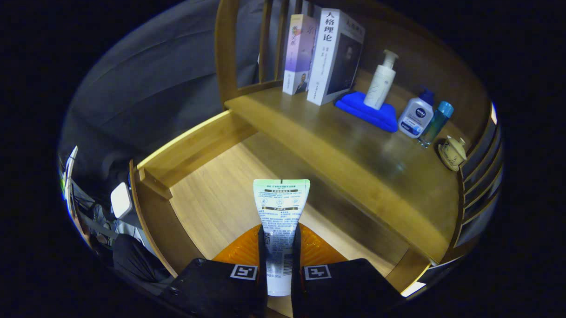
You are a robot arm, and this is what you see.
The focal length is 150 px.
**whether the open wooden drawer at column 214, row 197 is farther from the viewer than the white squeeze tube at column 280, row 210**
Yes.

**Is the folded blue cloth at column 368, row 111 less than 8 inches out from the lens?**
No.

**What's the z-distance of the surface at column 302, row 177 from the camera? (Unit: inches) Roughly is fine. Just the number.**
11

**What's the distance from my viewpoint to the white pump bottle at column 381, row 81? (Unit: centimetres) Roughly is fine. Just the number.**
22

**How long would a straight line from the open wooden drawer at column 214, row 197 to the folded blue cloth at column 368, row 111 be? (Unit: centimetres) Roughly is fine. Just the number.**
34

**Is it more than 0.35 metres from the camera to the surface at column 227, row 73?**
No.

